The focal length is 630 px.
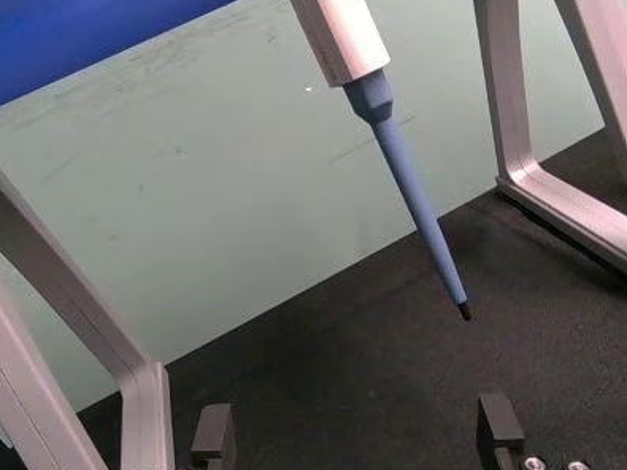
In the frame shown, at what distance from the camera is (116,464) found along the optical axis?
1.139 ft

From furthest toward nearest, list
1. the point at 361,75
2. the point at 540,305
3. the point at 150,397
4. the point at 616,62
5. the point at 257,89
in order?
the point at 257,89
the point at 150,397
the point at 540,305
the point at 616,62
the point at 361,75

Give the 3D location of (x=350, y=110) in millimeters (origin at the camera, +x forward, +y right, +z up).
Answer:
(715, 42, 145)

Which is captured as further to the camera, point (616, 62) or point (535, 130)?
point (535, 130)

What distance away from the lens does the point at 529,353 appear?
11.45 inches

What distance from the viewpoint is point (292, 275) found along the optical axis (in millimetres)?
770

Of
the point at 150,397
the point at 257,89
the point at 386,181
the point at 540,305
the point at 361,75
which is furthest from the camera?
the point at 386,181

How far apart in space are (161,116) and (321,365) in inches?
15.46

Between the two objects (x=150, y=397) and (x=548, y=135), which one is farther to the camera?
(x=548, y=135)

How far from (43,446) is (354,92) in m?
0.18

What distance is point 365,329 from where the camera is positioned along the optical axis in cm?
35.4

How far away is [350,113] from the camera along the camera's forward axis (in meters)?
0.72

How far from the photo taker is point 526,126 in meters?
0.41

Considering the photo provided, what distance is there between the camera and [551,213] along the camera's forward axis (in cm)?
37.0

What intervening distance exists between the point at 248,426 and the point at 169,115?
405 mm

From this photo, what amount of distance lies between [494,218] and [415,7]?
1.279 ft

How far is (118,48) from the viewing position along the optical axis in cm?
24.3

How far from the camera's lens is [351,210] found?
764 millimetres

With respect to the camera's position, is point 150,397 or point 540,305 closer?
point 540,305

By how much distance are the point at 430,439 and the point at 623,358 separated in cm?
9.2

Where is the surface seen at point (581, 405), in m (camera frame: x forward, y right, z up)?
(0.266, 0.113, -0.071)

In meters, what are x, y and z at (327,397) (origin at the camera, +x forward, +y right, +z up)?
(0.322, 0.007, -0.081)

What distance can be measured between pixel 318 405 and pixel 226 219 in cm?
41.9
